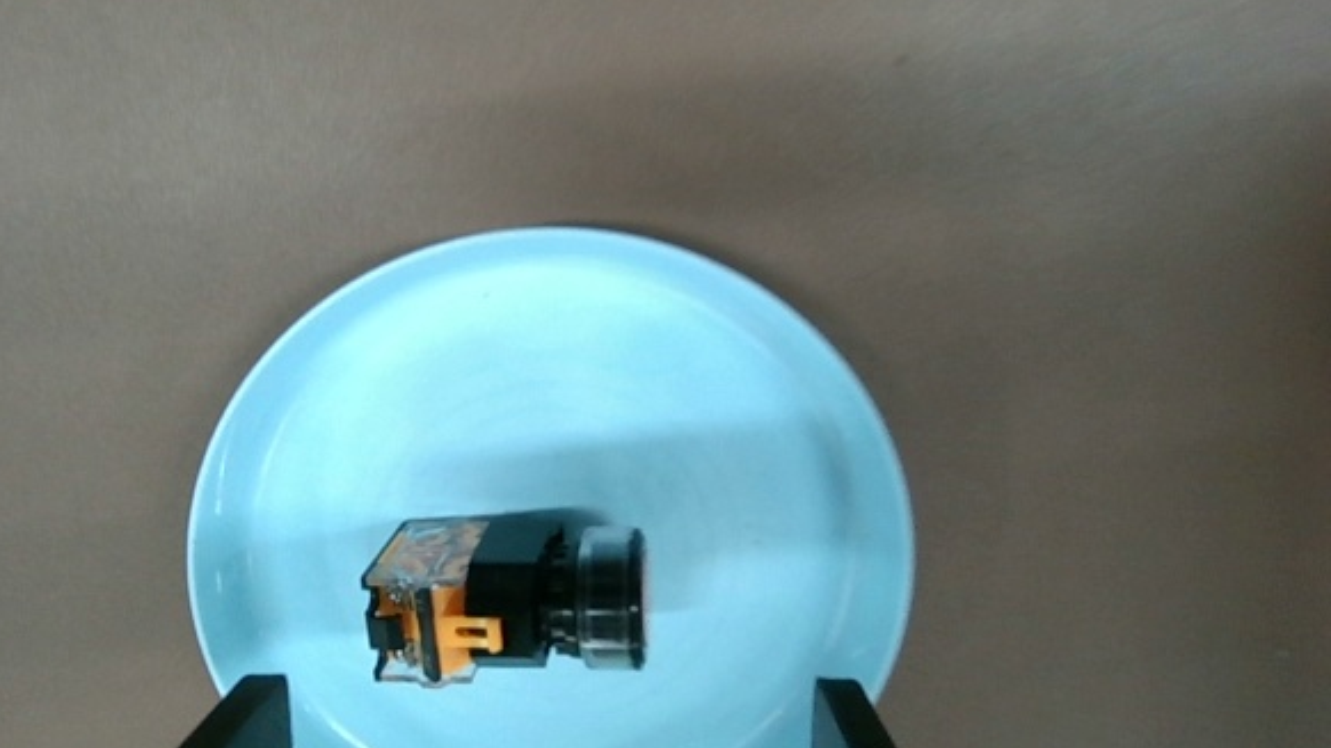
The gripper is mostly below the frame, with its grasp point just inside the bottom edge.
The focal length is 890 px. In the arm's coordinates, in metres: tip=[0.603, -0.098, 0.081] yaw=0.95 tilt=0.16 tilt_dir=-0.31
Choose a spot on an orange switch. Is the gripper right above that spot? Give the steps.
Orange switch: pixel (508, 600)
Where the gripper would land: (552, 605)
Gap right in the image ~ -0.010 m
Gap up in the image ~ 0.002 m
Image right, in the arm's axes = (cos(yaw), sin(yaw)) = (cos(0.95), sin(0.95)) = (0.582, 0.813)
Image up, in the arm's axes = (-sin(yaw), cos(yaw)) = (-0.813, 0.582)
Move = gap right * image right + gap up * image up = -0.010 * (0.582, 0.813) + 0.002 * (-0.813, 0.582) = (-0.007, -0.007) m
Goal = tip + move = (0.603, -0.098) + (-0.007, -0.007) = (0.596, -0.105) m
Length of the move = sqrt((-0.007)**2 + (-0.007)**2) = 0.010 m
Lined up (within 0.02 m)? 0.010 < 0.02, so yes
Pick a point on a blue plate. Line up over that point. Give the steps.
Blue plate: pixel (554, 337)
Where the gripper would land: (552, 605)
Gap right in the image ~ 0.002 m
Gap up in the image ~ 0.059 m
Image right, in the arm's axes = (cos(yaw), sin(yaw)) = (cos(0.95), sin(0.95)) = (0.582, 0.813)
Image up, in the arm's axes = (-sin(yaw), cos(yaw)) = (-0.813, 0.582)
Move = gap right * image right + gap up * image up = 0.002 * (0.582, 0.813) + 0.059 * (-0.813, 0.582) = (-0.047, 0.036) m
Goal = tip + move = (0.603, -0.098) + (-0.047, 0.036) = (0.556, -0.062) m
Length of the move = sqrt((-0.047)**2 + 0.036**2) = 0.059 m
Lined up before the move (within 0.02 m)? 0.059 >= 0.02, so no
